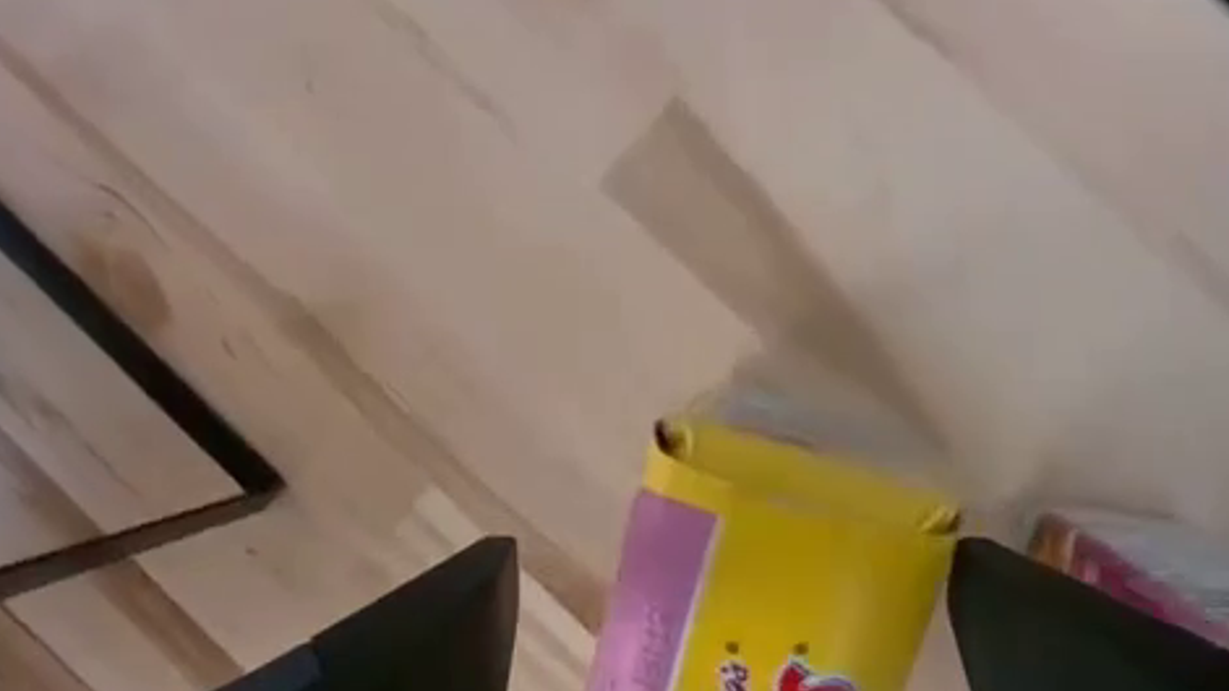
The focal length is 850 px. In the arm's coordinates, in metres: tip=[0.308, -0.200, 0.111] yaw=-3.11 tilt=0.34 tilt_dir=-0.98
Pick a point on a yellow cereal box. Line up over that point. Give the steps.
Yellow cereal box: at (773, 674)
Going straight down, the gripper lands at: (747, 576)
Offset right in the image ≈ 0.004 m
Offset up in the image ≈ -0.013 m
Image right, in the arm's axes = (cos(yaw), sin(yaw)) = (cos(-3.11), sin(-3.11)) = (-1.000, -0.032)
Image up, in the arm's axes = (-sin(yaw), cos(yaw)) = (0.032, -1.000)
Move = offset right · image right + offset up · image up = 0.004 · (-1.000, -0.032) + (-0.013) · (0.032, -1.000) = (-0.004, 0.013) m
New position = tip + move = (0.308, -0.200) + (-0.004, 0.013) = (0.304, -0.187) m
Distance to move = √((-0.004)² + 0.013²) = 0.014 m
Already lined up (within 0.02 m)? 0.014 < 0.02, so yes
